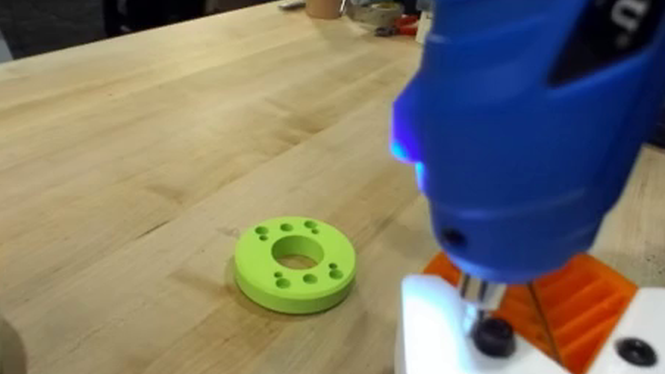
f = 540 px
Distance of point column 242, row 220 from the lens?
42.5cm.
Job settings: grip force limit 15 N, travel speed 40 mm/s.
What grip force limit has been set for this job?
15 N.
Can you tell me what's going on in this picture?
A ring-shaped part with several holes rests on a light wooden table. A blue tool body with a metal tip looms close to the camera on the right, above some white and orange parts. Some blurry clutter sits at the far end of the table.
What's the camera depth reading for the black screw at column 495, row 334?
9.3cm.
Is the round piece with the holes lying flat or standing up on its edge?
It is lying flat on the table.
Looking at this photo, what's the depth of point column 108, row 167?
45.6cm.
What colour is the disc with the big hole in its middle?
Bright lime green.
